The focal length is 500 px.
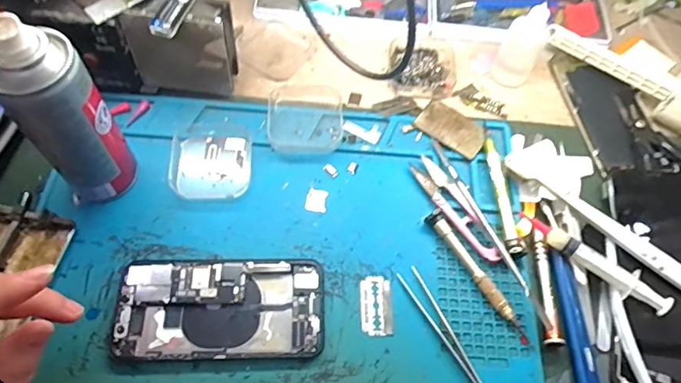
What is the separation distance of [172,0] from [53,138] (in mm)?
131

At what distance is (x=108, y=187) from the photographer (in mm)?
369

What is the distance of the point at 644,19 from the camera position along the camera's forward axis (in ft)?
1.698

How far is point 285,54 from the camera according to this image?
1.537 feet

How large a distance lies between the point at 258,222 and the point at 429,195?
137 mm

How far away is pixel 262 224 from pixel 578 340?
0.793ft

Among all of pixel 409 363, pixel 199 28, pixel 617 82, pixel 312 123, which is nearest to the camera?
pixel 409 363

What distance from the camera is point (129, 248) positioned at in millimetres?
366

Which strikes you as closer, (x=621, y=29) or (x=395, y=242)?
(x=395, y=242)

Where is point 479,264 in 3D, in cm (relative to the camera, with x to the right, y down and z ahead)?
(10.6, 5.6, 38.0)

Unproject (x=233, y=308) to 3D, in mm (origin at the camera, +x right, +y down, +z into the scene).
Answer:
(-75, 82, 349)

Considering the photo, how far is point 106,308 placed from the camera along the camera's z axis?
0.345 meters

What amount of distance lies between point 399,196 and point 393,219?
0.020 meters

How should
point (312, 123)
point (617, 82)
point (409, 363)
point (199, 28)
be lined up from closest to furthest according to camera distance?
point (409, 363)
point (199, 28)
point (312, 123)
point (617, 82)

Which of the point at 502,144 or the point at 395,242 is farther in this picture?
the point at 502,144

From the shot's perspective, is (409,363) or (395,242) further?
(395,242)

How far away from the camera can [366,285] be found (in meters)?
0.365

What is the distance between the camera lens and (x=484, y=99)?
460 millimetres

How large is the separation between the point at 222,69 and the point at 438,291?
254 millimetres

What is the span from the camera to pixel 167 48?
0.396 meters

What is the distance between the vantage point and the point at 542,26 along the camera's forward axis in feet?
1.385

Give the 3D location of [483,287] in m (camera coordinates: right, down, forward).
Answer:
(0.104, 0.070, 0.361)

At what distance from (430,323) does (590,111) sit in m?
0.253
